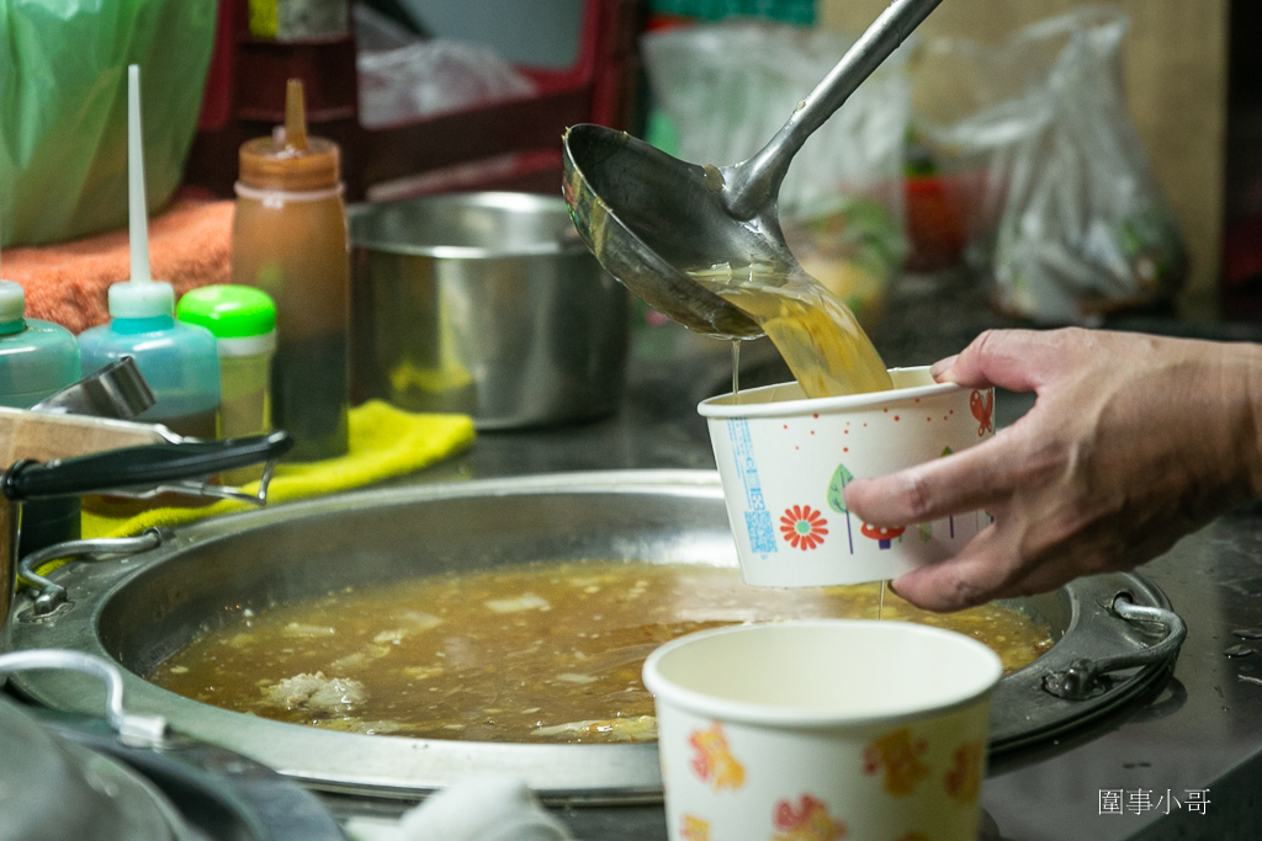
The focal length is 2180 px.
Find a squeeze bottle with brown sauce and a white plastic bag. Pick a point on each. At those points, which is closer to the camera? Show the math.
Squeeze bottle with brown sauce: at (301, 276), depth ≈ 130.5 cm
White plastic bag: at (1060, 173), depth ≈ 199.6 cm
Comparison: 130.5 < 199.6
Closer to the camera: squeeze bottle with brown sauce
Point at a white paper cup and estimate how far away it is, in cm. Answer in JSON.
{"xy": [818, 467], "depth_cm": 96.6}
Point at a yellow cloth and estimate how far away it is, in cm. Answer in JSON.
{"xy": [356, 469], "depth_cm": 131.8}
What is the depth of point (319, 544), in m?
1.25
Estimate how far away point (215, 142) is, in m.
1.52
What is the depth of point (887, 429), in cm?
96.3
